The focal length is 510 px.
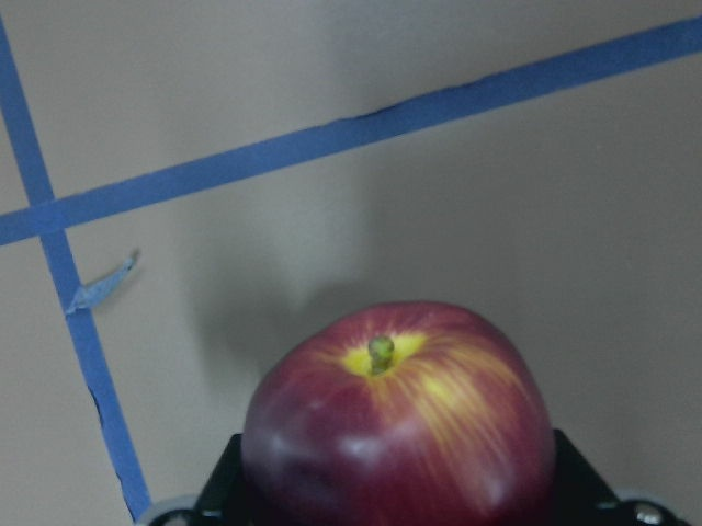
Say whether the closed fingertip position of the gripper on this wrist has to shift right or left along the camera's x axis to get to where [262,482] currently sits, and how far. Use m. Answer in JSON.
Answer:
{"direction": "left", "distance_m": 0.035}

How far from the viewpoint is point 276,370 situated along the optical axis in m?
0.145

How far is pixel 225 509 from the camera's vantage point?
11.4 centimetres

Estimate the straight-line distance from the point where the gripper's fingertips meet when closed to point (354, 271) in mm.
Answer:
57

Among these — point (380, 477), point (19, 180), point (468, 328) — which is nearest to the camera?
point (380, 477)

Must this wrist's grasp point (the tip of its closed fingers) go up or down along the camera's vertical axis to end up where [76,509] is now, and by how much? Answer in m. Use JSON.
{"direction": "down", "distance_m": 0.031}

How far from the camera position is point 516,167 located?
0.502 ft

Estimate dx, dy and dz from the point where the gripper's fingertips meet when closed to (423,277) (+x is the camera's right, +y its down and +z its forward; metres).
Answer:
(0.010, -0.053, 0.000)

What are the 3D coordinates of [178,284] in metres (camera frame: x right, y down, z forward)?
(-0.058, 0.006, 0.168)

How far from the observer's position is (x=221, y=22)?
15.3 centimetres

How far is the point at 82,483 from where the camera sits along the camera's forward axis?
7.15 inches

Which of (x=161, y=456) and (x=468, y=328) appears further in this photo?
(x=161, y=456)

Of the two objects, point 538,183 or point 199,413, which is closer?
point 538,183

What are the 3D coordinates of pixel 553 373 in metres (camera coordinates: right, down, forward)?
(0.064, 0.034, 0.162)

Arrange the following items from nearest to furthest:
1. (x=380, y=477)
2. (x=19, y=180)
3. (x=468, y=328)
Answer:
(x=380, y=477)
(x=468, y=328)
(x=19, y=180)

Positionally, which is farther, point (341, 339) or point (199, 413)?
point (199, 413)

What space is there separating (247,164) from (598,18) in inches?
4.41

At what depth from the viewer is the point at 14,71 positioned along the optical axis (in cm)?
16.2

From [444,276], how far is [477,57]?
2.61 inches

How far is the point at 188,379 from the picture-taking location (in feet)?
0.571

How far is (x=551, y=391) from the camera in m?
0.164

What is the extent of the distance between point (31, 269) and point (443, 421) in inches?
5.69

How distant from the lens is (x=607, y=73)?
0.485 feet

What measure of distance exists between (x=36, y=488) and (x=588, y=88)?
229 mm

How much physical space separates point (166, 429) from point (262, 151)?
10.1 centimetres

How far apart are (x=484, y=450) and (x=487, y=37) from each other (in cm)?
11.4

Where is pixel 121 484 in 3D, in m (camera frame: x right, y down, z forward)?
(-0.083, 0.078, 0.181)
